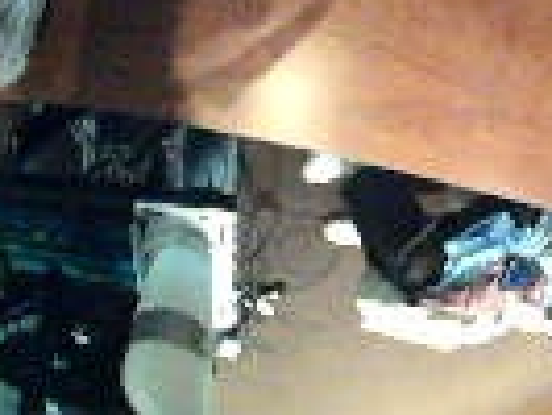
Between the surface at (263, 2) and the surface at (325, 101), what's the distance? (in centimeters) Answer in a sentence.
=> In the real scene, the surface at (263, 2) and the surface at (325, 101) are separated by 11.0 centimeters, point to point.
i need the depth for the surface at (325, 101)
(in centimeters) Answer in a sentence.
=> In this image, the depth of the surface at (325, 101) is roughly 31.2 centimeters.
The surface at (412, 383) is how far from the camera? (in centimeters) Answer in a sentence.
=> The surface at (412, 383) is at a depth of 197.8 centimeters.
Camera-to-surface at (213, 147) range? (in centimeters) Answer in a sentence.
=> The estimated depth of the surface at (213, 147) from the camera is 79.8 centimeters.
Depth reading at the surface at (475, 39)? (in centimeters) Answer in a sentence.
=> The distance from the camera to the surface at (475, 39) is 26.3 centimeters.
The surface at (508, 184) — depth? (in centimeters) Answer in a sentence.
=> From where the picture was taken, the surface at (508, 184) is about 34.2 centimeters away.
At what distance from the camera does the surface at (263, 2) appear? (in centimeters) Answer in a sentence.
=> The surface at (263, 2) appears at a camera distance of 27.5 centimeters.
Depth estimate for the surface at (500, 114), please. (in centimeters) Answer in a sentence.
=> The surface at (500, 114) lies at roughly 29.7 centimeters from the camera.
